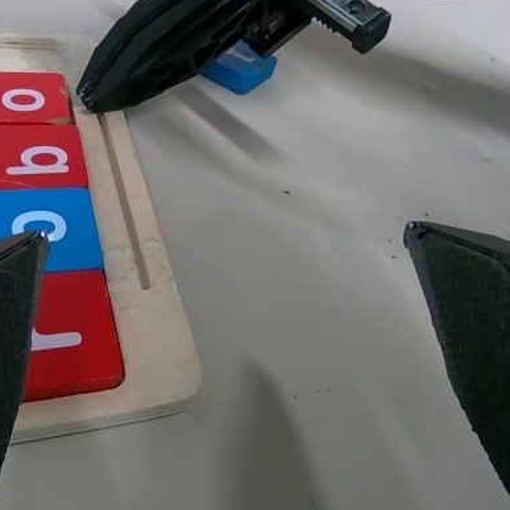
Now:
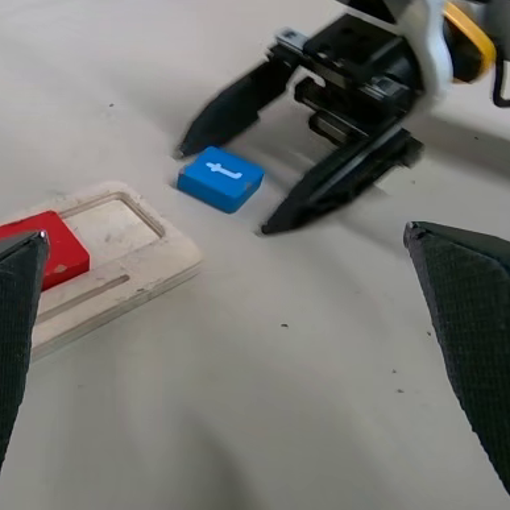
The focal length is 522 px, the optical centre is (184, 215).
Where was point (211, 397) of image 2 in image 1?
[223, 257]
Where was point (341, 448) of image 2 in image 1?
[348, 313]
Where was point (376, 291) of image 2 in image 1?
[390, 185]
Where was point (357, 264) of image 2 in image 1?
[373, 159]
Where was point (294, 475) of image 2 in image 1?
[301, 330]
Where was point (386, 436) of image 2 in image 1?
[392, 307]
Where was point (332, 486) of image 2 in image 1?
[337, 343]
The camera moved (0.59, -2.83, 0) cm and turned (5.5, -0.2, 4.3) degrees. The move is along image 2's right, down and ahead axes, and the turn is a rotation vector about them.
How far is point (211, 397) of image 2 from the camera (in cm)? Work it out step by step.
Same point in image 1: (223, 257)
Lens distortion: small
Corrected for the turn = (223, 257) rotated by (-5.5, 0.2, -4.3) degrees = (230, 305)
Disparity in y = 305 − 397 = -92 px
Pixels from centre = 305 − 215 = 90 px
Depth = (focal length × move down − pixels from centre × move ahead) / disparity = (522 × (-2.83) − 90 × 0) / (-92) = (-1477.26 − 0) / (-92) = -1477.26 / (-92) = 16.1 cm
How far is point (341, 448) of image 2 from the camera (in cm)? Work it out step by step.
Same point in image 1: (348, 313)
Lens distortion: small
Corrected for the turn = (348, 313) rotated by (-5.5, 0.2, -4.3) degrees = (363, 353)
Disparity in y = 353 − 448 = -95 px
Pixels from centre = 353 − 215 = 138 px
Depth = (focal length × move down − pixels from centre × move ahead) / disparity = (522 × (-2.83) − 138 × 0) / (-95) = (-1477.26 − 0) / (-95) = -1477.26 / (-95) = 15.6 cm
